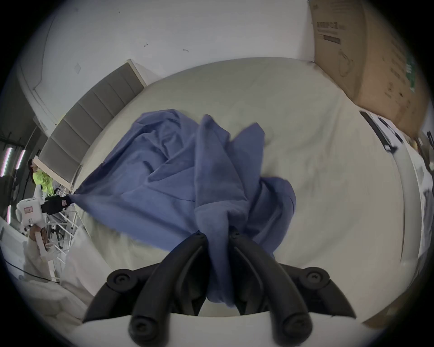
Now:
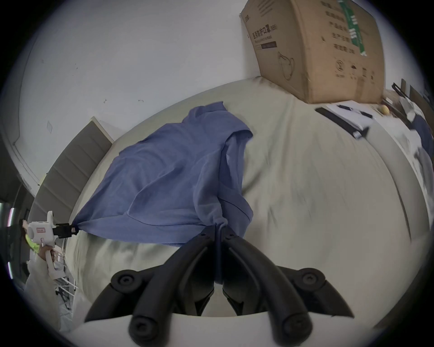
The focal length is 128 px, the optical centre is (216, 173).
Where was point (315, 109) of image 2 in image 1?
[360, 111]
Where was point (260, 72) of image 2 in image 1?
[314, 59]
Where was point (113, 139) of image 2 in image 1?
[146, 83]
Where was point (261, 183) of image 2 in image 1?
[311, 147]
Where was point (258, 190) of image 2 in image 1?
[308, 152]
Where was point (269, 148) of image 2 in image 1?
[320, 123]
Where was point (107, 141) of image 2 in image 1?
[139, 85]
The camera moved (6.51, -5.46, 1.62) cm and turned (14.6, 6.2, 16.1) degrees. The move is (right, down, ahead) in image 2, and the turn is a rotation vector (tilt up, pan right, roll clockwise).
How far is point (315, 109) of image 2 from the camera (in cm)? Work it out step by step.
In image 1: (360, 111)
Lens distortion: too large to triangulate
Estimated depth ≈ 27.9 cm
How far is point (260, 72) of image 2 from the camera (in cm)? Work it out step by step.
In image 1: (314, 59)
Lens distortion: too large to triangulate
Estimated depth ≈ 69.0 cm
